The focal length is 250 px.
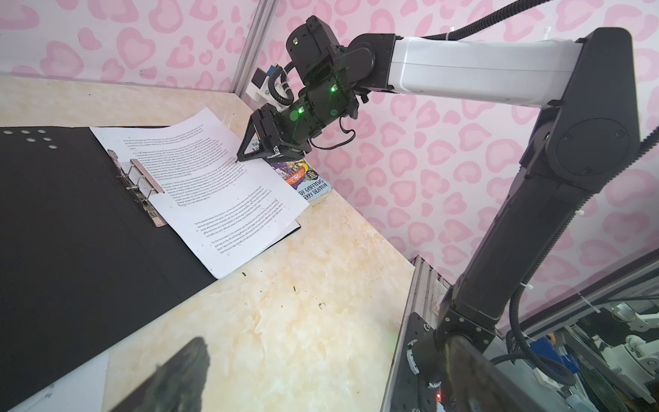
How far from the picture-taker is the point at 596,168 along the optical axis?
229 mm

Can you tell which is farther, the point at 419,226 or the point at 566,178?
the point at 419,226

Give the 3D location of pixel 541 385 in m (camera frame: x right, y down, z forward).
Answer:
(0.498, 0.392, 0.590)

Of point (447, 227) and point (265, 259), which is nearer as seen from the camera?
point (265, 259)

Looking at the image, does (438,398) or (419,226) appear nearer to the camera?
(438,398)

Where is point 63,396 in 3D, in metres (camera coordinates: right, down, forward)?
(-0.215, 0.144, 0.198)

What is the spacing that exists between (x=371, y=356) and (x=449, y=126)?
1.650 ft

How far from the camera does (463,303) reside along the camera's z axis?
0.335 metres

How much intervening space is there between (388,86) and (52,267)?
1.343 feet

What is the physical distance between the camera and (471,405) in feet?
0.261

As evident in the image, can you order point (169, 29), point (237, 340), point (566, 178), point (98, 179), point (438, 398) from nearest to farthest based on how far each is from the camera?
point (566, 178) < point (237, 340) < point (98, 179) < point (438, 398) < point (169, 29)

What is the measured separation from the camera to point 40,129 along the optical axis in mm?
335

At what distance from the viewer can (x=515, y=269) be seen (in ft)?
0.973

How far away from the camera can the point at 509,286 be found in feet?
0.996

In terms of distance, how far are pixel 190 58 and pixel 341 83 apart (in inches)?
19.19

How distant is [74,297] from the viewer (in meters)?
0.240

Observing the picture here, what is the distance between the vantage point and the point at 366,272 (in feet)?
1.730

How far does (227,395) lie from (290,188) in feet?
1.175

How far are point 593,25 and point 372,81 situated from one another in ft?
1.566

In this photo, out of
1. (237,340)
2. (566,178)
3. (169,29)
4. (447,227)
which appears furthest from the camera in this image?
(447,227)

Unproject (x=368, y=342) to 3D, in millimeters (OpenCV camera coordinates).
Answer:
(64, 209, 409)

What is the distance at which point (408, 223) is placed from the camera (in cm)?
70.9

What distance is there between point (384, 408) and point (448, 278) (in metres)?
0.447
